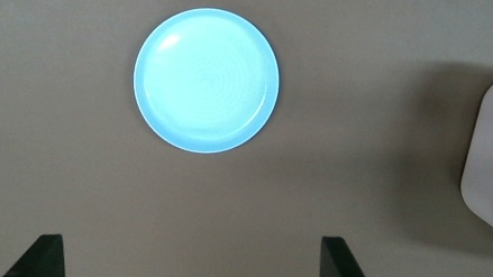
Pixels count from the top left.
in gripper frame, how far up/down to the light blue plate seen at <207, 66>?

66 mm up.

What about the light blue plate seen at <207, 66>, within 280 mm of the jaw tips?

No.

